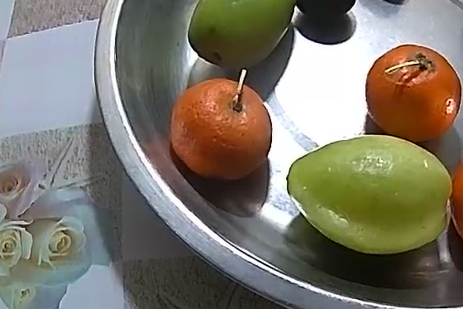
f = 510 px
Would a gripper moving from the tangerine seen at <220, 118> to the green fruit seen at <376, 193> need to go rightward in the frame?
Yes.

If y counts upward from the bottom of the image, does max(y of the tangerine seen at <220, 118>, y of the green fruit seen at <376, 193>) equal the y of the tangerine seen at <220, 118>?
Yes.

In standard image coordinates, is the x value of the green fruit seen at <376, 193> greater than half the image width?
Yes.

